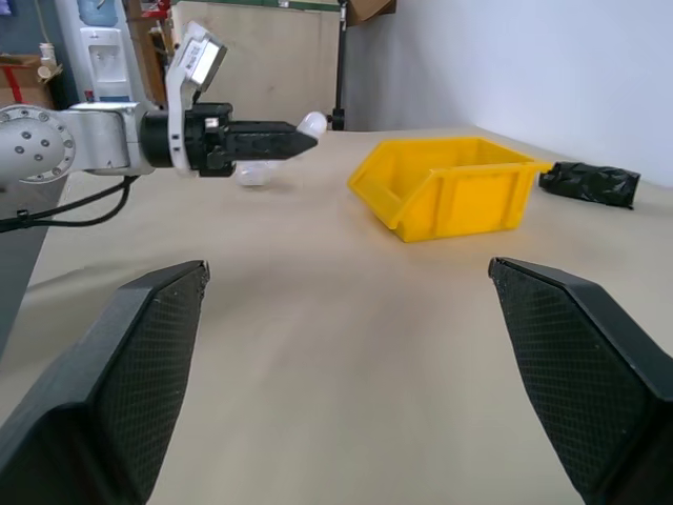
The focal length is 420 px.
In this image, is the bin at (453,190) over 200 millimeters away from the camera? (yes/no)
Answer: Yes
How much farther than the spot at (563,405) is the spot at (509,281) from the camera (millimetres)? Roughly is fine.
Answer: 24 millimeters
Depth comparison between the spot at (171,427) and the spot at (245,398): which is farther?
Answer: The spot at (245,398)
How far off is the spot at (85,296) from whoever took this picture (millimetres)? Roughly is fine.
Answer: 323 millimeters
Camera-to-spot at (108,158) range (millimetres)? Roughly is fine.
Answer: 337 millimeters
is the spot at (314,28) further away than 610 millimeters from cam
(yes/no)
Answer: Yes
